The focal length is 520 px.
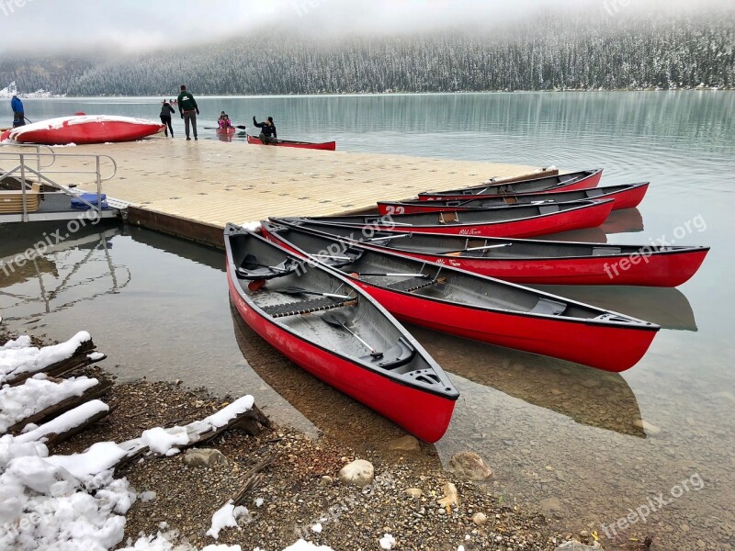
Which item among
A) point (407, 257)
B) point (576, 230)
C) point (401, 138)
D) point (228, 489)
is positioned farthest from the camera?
point (401, 138)

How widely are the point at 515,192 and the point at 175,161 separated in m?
13.5

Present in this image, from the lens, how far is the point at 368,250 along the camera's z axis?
8.95m

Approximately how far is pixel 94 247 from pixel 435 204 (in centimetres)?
837

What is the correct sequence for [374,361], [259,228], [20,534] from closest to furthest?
[20,534], [374,361], [259,228]

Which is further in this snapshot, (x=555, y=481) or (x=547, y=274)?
(x=547, y=274)

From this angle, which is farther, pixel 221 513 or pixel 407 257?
pixel 407 257

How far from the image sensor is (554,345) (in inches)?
245

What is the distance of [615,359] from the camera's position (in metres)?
5.89

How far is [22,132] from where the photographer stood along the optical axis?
2678 cm

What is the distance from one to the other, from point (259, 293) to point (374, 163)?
1294 cm

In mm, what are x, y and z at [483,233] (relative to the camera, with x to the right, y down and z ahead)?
(2540, -914, 11328)

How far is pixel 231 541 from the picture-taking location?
11.9 ft

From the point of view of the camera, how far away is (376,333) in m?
6.26

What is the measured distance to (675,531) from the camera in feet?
12.9

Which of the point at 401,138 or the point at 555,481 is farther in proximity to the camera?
the point at 401,138

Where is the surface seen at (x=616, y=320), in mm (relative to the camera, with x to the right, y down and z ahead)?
(2770, 507, 5777)

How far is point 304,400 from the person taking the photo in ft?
18.9

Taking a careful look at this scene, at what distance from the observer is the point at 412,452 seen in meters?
4.80

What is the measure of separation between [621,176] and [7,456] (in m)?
23.2

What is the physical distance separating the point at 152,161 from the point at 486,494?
20204 mm

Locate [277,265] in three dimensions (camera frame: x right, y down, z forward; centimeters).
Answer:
(-156, -17, 896)

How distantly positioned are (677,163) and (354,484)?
2602 cm
